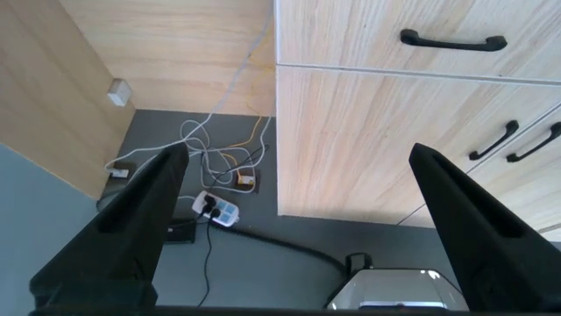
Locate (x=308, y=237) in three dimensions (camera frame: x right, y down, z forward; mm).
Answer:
(109, 277, 1052)

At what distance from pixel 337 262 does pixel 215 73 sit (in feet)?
2.63

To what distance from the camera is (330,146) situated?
610mm

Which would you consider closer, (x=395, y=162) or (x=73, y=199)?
(x=395, y=162)

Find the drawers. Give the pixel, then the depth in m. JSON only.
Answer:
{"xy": [386, 123], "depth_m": 0.529}

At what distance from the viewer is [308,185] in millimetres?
795

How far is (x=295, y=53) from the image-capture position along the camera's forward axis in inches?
15.72

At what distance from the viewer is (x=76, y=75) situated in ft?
3.08

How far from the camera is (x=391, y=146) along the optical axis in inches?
23.43

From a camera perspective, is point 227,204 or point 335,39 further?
point 227,204

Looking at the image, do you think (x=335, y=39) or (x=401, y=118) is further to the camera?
(x=401, y=118)

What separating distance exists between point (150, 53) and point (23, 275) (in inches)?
31.78

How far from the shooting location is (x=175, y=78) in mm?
1086

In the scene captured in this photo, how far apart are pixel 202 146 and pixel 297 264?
0.58 meters

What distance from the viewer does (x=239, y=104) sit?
1.18 metres

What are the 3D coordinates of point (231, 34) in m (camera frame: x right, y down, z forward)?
(-0.147, -0.395, 0.905)

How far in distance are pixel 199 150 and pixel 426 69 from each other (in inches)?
36.27

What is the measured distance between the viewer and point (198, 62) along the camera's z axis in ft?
3.32
